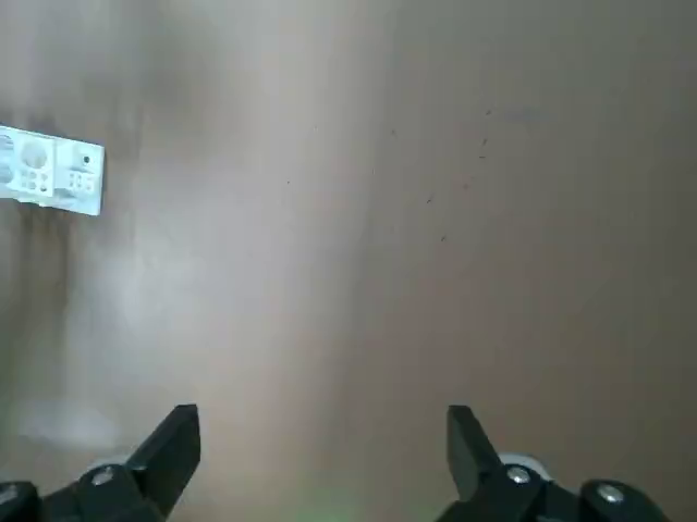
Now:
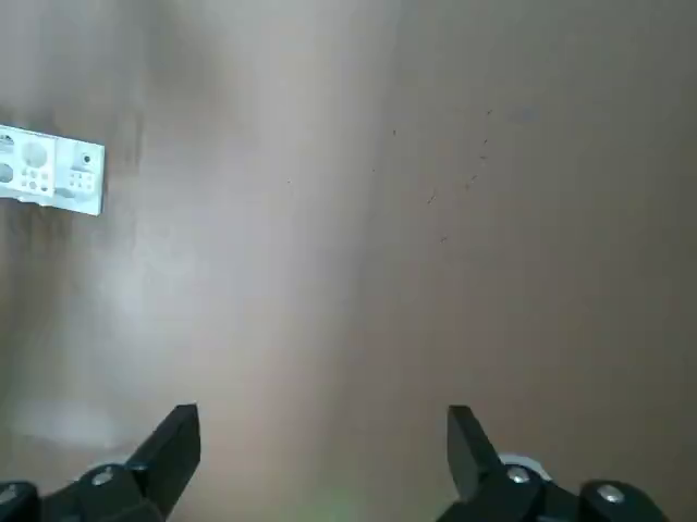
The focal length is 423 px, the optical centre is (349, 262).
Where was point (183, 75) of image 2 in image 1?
[182, 75]
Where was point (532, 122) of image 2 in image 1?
[531, 121]
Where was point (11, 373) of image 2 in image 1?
[11, 373]
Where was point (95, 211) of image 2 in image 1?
[94, 211]
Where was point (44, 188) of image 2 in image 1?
[43, 189]
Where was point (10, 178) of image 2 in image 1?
[10, 179]
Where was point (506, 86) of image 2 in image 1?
[506, 85]
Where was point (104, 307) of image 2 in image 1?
[103, 307]
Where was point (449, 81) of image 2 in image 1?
[448, 80]
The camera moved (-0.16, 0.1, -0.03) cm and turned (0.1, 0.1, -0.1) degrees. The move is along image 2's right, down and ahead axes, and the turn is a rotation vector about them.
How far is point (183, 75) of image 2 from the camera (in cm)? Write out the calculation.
Same point in image 1: (182, 75)
Lens distortion: small
With the camera's turn undone = (182, 75) rotated by (-0.1, -0.1, 0.1) degrees = (182, 75)
Shift in x = 182 - 183 = -1 px, too small to triangulate
Depth ~ 56.3 cm
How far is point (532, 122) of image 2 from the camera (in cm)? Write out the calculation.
Same point in image 1: (531, 121)
Lens distortion: small
With the camera's turn undone = (531, 121) rotated by (-0.1, -0.1, 0.1) degrees = (530, 122)
Shift in x = 530 - 532 = -2 px, too small to triangulate
Depth ~ 54.0 cm
